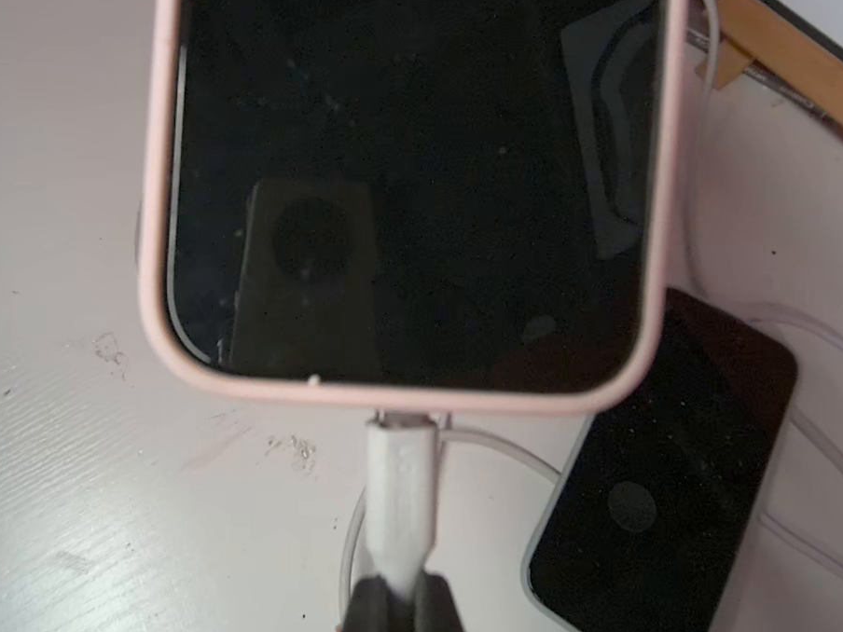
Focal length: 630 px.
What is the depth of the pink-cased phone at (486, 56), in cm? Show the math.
Real size ≈ 7.0 cm
Endpoints: (156, 40), (680, 66)
Apparent size = sqrt((680 - 156)^2 + (66 - 40)^2) = 525 px
Depth = focal length * real size / apparent size = 630 * 7.0 / 525 = 8.4 cm
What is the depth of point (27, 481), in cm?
28.9
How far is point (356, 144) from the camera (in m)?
0.082
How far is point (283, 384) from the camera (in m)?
0.084
